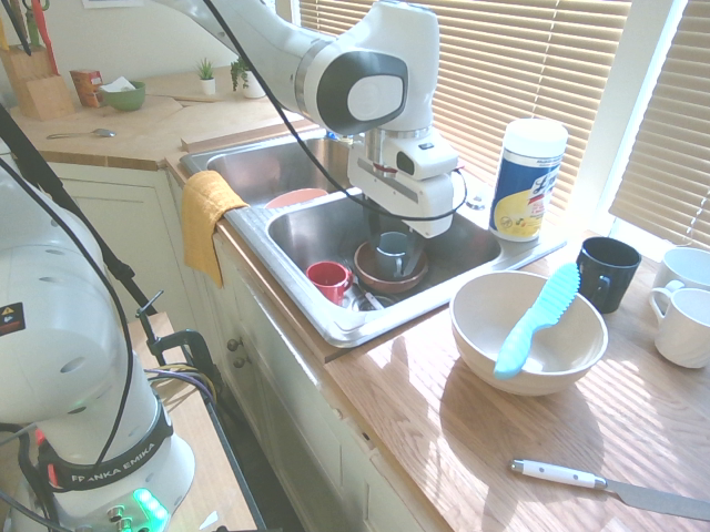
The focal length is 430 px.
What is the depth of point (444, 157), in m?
0.52
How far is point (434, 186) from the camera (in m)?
0.52
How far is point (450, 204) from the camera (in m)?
0.54
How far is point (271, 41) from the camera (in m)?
0.49
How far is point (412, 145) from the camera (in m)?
0.52
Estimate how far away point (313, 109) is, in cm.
45.8
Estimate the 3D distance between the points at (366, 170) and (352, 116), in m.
0.18
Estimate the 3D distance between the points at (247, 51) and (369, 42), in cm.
13.8
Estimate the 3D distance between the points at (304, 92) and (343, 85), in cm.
5.1
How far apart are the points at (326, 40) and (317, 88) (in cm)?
6.1
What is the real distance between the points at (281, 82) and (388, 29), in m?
0.13
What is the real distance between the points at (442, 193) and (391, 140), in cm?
8.9
